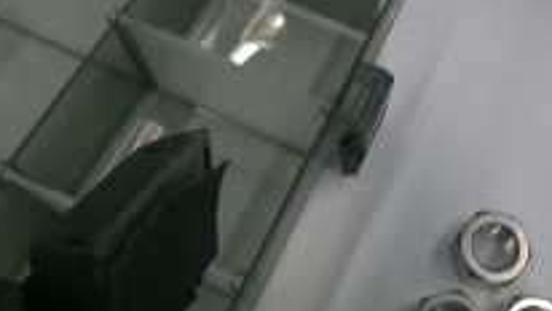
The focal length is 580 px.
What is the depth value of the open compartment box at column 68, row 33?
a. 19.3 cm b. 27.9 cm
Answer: a
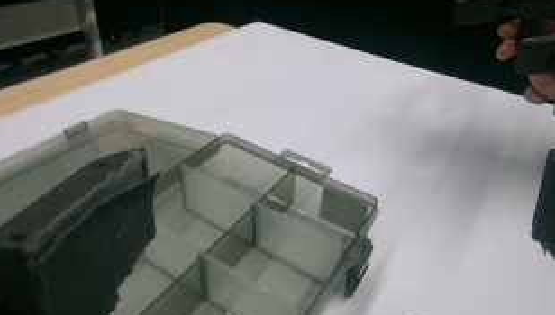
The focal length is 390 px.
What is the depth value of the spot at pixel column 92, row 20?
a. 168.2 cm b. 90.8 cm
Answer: a
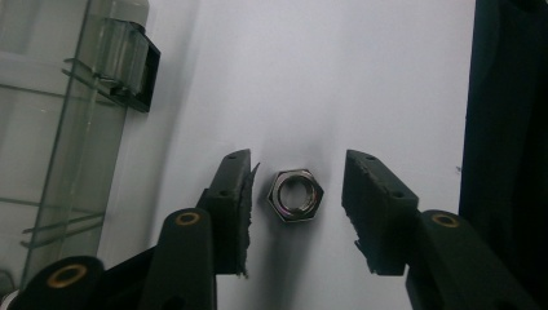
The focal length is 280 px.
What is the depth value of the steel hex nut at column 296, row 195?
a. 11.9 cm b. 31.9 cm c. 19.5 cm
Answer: a
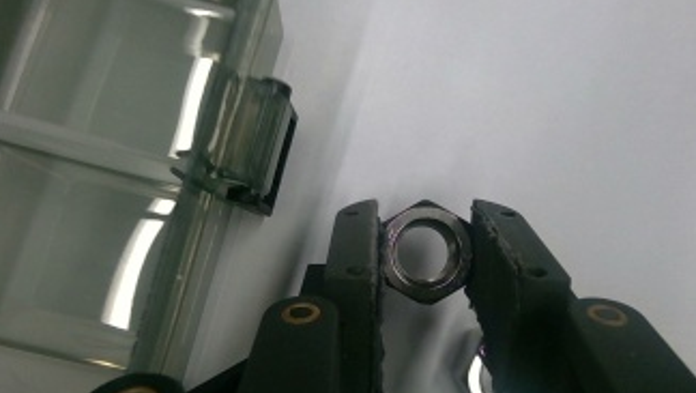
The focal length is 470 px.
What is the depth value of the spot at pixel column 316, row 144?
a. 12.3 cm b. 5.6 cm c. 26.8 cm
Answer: a
